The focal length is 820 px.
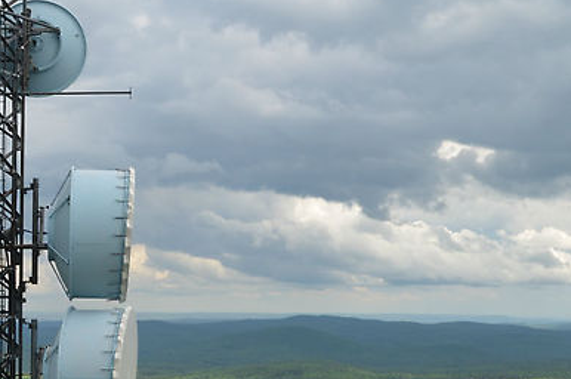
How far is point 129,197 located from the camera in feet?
40.8

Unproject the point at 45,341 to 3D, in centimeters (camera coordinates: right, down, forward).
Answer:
(-397, 250, 1317)

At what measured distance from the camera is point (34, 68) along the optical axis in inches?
538

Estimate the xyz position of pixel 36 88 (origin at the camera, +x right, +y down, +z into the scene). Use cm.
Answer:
(-416, -166, 1374)

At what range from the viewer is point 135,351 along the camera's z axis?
43.8ft

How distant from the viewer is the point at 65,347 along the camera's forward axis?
468 inches

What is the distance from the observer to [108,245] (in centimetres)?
1238

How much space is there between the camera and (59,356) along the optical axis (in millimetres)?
11815

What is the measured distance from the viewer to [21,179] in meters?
12.9

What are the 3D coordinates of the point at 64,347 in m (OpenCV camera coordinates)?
(-3.30, 2.35, 11.89)

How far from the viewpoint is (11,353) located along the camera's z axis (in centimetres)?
1246

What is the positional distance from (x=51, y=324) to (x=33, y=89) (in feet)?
12.9

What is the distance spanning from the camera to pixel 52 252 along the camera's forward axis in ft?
41.8
